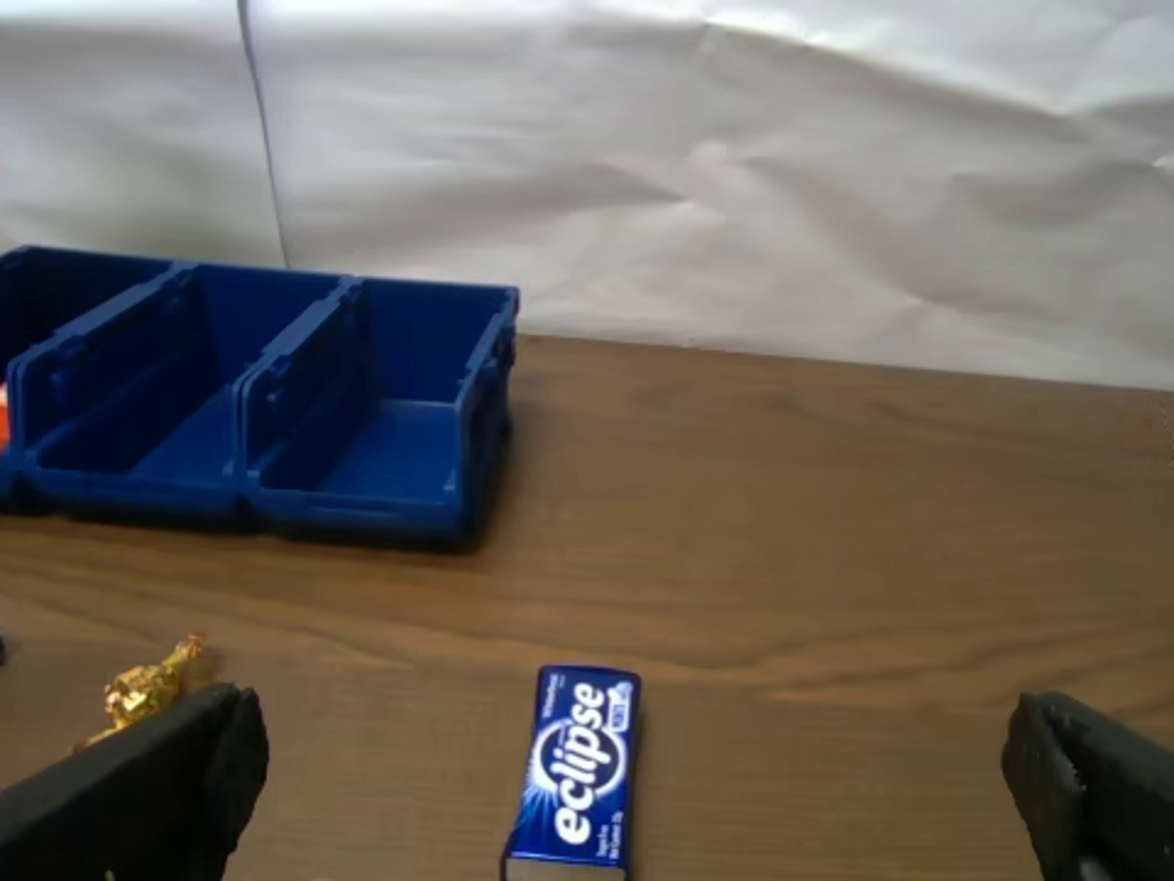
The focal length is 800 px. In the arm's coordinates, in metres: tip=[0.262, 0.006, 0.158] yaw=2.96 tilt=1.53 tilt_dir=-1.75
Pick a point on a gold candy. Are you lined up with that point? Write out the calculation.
Gold candy: at (145, 688)
Where the gripper would land if lowered vertically: below the image
Offset right in the image ~ -0.170 m
Offset up in the image ~ 0.126 m
Image right, in the arm's axes = (cos(yaw), sin(yaw)) = (cos(2.96), sin(2.96)) = (-0.984, 0.181)
Image up, in the arm's axes = (-sin(yaw), cos(yaw)) = (-0.181, -0.984)
Move = offset right * image right + offset up * image up = -0.170 * (-0.984, 0.181) + 0.126 * (-0.181, -0.984) = (0.144, -0.155) m
Target = tip + move = (0.262, 0.006) + (0.144, -0.155) = (0.406, -0.149) m
Length of the move = sqrt(0.144**2 + (-0.155)**2) = 0.212 m
Lined up (within 0.02 m)? 0.212 >= 0.02, so no
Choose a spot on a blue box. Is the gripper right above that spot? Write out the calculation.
Blue box: at (575, 816)
Where the gripper would land if lowered vertically: below the image
Offset right in the image ~ -0.012 m
Offset up in the image ~ 0.084 m
Image right, in the arm's axes = (cos(yaw), sin(yaw)) = (cos(2.96), sin(2.96)) = (-0.984, 0.181)
Image up, in the arm's axes = (-sin(yaw), cos(yaw)) = (-0.181, -0.984)
Move = offset right * image right + offset up * image up = -0.012 * (-0.984, 0.181) + 0.084 * (-0.181, -0.984) = (-0.003, -0.085) m
Target = tip + move = (0.262, 0.006) + (-0.003, -0.085) = (0.259, -0.079) m
Length of the move = sqrt((-0.003)**2 + (-0.085)**2) = 0.085 m
Lined up (within 0.02 m)? 0.085 >= 0.02, so no
